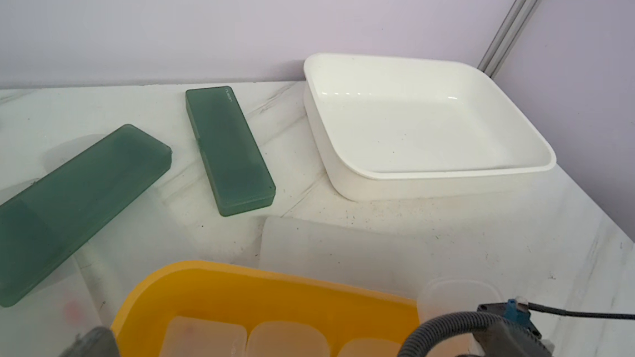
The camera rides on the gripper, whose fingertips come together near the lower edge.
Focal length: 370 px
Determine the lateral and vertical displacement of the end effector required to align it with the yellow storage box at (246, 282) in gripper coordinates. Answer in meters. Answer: Left by 0.054 m, down by 0.159 m.
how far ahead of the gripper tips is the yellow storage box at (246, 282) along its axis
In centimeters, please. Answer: 17.0 cm.
